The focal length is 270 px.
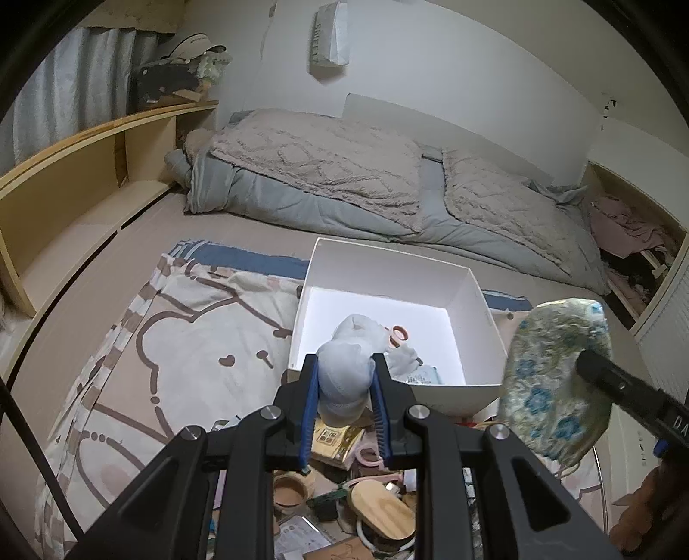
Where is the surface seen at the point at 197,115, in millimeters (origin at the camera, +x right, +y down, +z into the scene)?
(-646, -806, 849)

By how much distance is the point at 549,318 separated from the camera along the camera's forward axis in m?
0.13

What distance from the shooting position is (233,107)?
2.850 feet

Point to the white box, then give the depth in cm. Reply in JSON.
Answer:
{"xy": [483, 387], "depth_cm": 29.1}

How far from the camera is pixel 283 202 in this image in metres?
0.70

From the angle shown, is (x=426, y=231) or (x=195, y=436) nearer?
(x=195, y=436)

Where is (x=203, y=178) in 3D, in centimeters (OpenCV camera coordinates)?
(-39.2, -32.9, 62.0)

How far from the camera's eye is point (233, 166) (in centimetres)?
63.9

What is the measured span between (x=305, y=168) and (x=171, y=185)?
501 mm

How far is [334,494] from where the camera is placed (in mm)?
242

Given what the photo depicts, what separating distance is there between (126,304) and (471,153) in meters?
1.34

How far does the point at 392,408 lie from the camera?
81 millimetres

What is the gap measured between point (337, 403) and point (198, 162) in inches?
30.51

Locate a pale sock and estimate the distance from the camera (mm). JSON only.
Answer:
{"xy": [344, 379], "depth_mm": 104}

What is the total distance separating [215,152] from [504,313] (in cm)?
89.3

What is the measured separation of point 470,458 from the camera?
2.43 inches

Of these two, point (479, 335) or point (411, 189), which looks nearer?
point (479, 335)

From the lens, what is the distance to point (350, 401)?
0.11 meters
